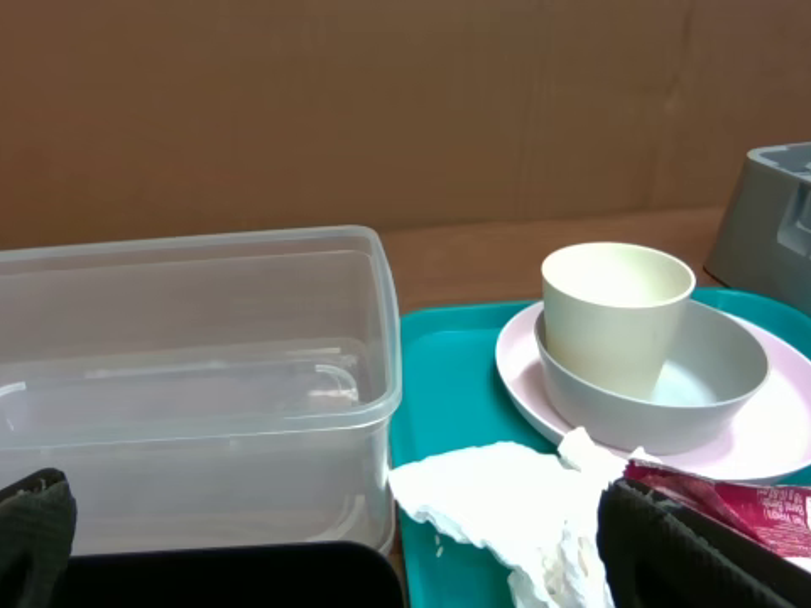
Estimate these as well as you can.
Pick the one closer to the gripper's fingertips: the white napkin located at (x=504, y=497) or the large pinkish-white plate located at (x=783, y=433)? Answer: The white napkin
In the image, should the white cup move up or down to reach the red sauce packet? Answer: Down
Going by the image alone, is the red sauce packet on the right or the left of the white napkin located at (x=504, y=497)? Answer: Right
Keeping the red sauce packet where it is, which way must the white cup be moved to reach it, right or left? Answer: Right
